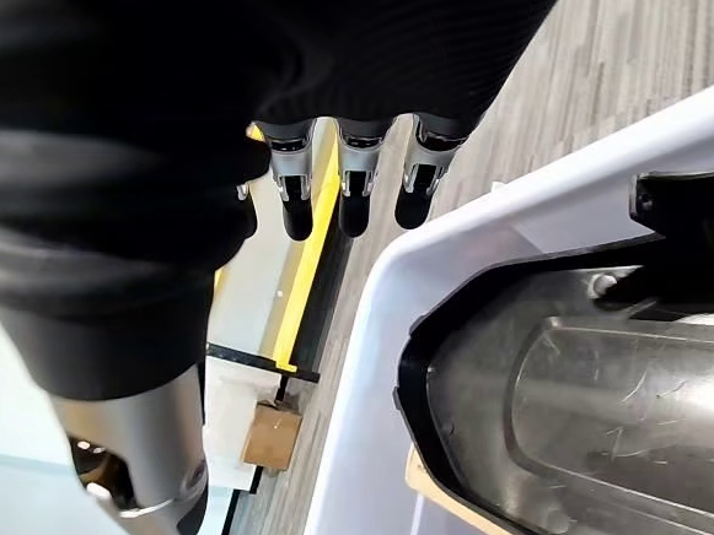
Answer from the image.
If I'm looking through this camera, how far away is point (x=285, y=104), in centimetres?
8.1 centimetres.

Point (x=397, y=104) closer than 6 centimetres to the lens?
Nope.

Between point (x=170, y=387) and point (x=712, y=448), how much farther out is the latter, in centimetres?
6.1 centimetres.

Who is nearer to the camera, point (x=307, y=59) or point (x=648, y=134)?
Point (x=307, y=59).

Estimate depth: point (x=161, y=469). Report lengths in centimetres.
6.8 centimetres.

